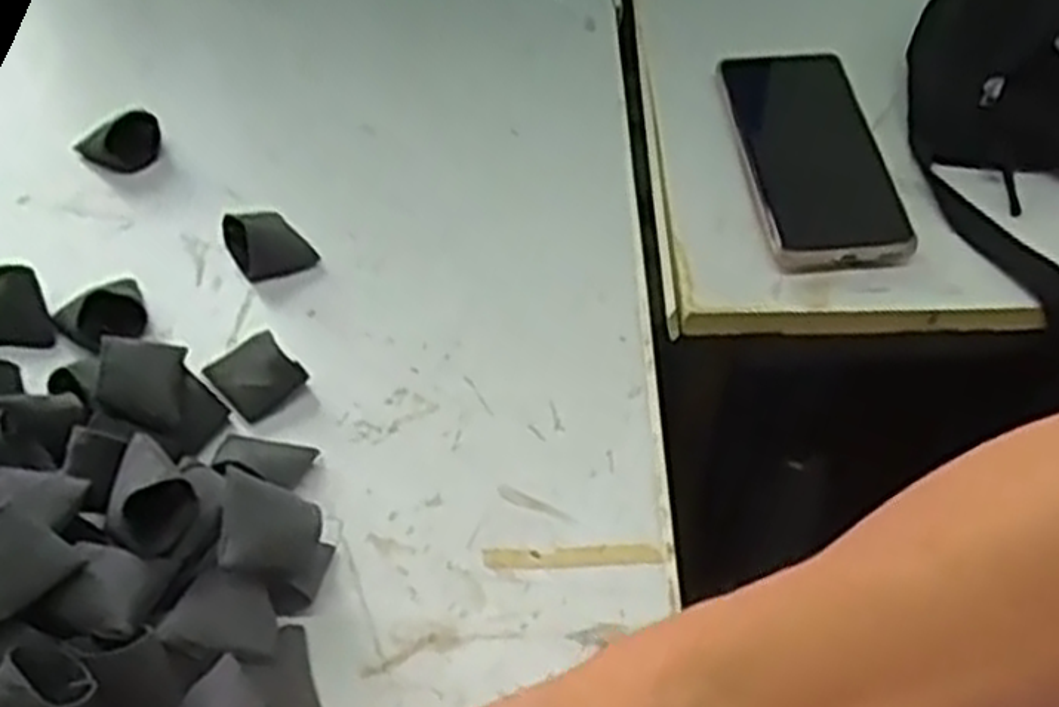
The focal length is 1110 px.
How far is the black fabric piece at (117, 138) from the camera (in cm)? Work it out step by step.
Edge pixels: (74, 145), (161, 145)
Actual span ≈ 4.6 cm
Apparent span = 161 - 74 = 87 px
Distance from the camera = focal length · actual span / apparent span = 1110 · 4.6 / 87 = 58.7 cm
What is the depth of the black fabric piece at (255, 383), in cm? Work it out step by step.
Edge pixels: (232, 349), (284, 405)
Actual span ≈ 3.5 cm
Apparent span = √((284 - 232)² + (405 - 349)²) = 76 px
Distance from the camera = focal length · actual span / apparent span = 1110 · 3.5 / 76 = 51.1 cm
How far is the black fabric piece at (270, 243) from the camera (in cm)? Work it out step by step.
Edge pixels: (225, 247), (313, 247)
Actual span ≈ 4.3 cm
Apparent span = 313 - 225 = 88 px
Distance from the camera = focal length · actual span / apparent span = 1110 · 4.3 / 88 = 54.2 cm
